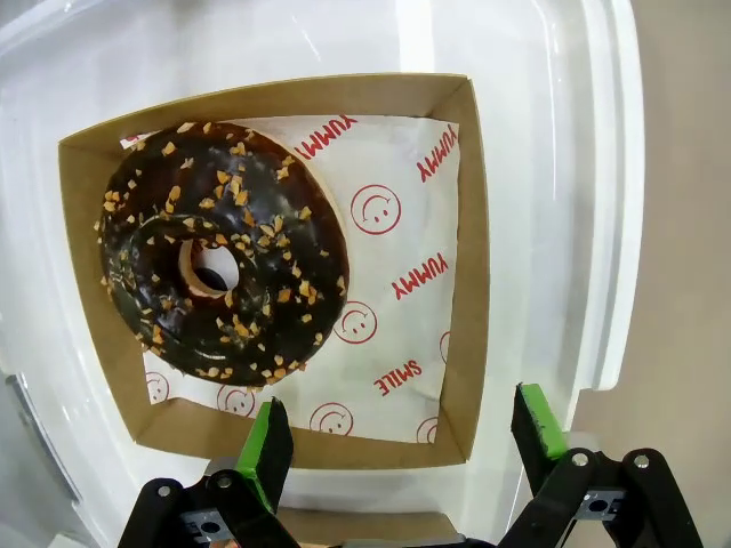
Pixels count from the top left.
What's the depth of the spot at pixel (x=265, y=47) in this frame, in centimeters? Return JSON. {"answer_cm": 12.6}
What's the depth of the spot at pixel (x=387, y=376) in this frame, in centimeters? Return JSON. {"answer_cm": 16.4}
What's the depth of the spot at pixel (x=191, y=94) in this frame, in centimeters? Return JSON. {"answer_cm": 13.4}
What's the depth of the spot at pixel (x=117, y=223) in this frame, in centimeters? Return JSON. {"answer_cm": 12.1}
